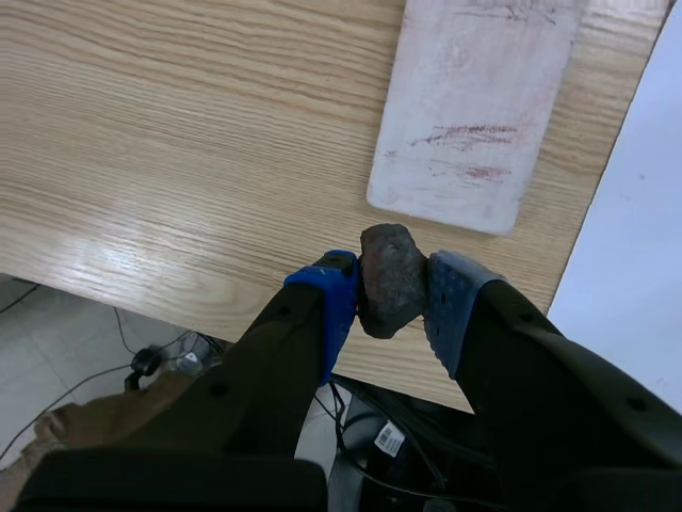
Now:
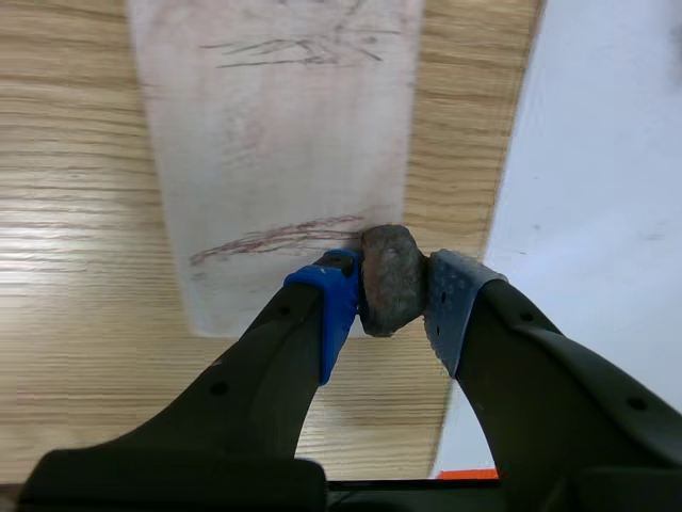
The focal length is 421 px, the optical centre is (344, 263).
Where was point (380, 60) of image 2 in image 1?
[554, 23]
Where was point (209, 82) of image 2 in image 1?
[445, 22]
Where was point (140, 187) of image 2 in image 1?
[366, 94]
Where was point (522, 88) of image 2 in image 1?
[644, 69]
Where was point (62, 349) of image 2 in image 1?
[261, 209]
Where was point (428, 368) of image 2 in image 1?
[531, 296]
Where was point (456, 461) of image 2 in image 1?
hidden
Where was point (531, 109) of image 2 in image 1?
[648, 85]
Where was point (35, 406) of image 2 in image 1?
[220, 256]
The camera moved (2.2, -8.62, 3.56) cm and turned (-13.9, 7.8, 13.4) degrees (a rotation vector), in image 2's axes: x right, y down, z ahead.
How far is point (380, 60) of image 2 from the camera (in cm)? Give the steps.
Match in image 1: (554, 23)
Lens distortion: small
Corrected for the turn = (554, 23) rotated by (13.9, -7.8, -13.4) degrees = (440, -164)
Disparity in y = -164 - 60 = -224 px
Pixels from centre = -164 - 263 = -427 px
Depth = (focal length * move down - pixels from centre * move ahead) / disparity = (421 * (-8.62) - (-427) * 3.56) / (-224) = (-3629.02 - (-1520.12)) / (-224) = -2108.9 / (-224) = 9.4 cm
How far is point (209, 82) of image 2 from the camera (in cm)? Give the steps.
Match in image 1: (445, 22)
Lens distortion: small
Corrected for the turn = (445, 22) rotated by (13.9, -7.8, -13.4) degrees = (318, -147)
Disparity in y = -147 - 82 = -229 px
Pixels from centre = -147 - 263 = -410 px
Depth = (focal length * move down - pixels from centre * move ahead) / disparity = (421 * (-8.62) - (-410) * 3.56) / (-229) = (-3629.02 - (-1459.6)) / (-229) = -2169.42 / (-229) = 9.5 cm
